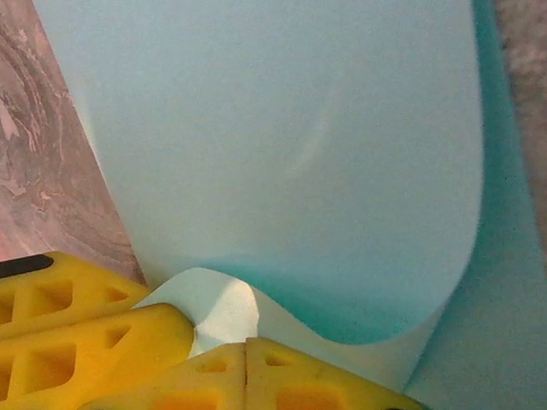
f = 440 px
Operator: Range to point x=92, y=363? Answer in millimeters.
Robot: 89 mm
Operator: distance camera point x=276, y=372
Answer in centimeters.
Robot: 7.6 cm
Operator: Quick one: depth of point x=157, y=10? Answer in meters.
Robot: 0.077 m
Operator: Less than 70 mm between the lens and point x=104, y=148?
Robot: nope
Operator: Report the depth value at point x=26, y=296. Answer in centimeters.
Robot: 10.3 cm
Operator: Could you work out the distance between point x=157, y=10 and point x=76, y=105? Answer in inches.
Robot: 2.1 in
